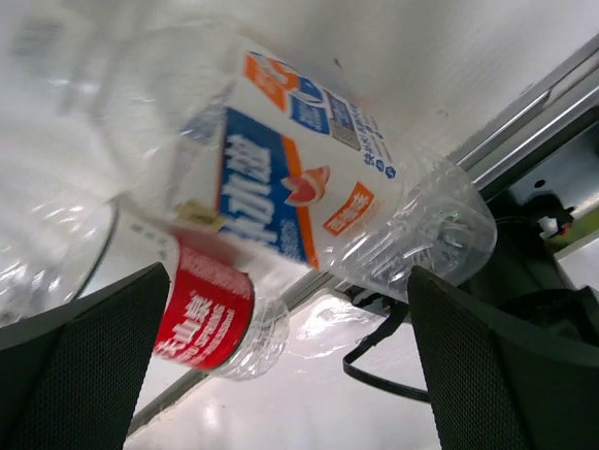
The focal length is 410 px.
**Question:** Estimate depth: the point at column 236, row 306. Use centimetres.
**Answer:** Somewhere near 22.9 centimetres.

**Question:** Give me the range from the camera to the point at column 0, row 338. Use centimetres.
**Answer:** Maybe 8.2 centimetres.

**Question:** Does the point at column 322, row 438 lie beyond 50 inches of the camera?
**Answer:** No.

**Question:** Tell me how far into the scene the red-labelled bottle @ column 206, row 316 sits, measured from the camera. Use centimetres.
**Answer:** Around 21.3 centimetres.

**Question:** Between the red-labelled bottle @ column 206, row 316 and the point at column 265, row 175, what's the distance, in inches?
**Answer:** Just about 4.1 inches.

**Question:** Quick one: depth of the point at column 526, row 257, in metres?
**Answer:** Close to 0.214 metres.

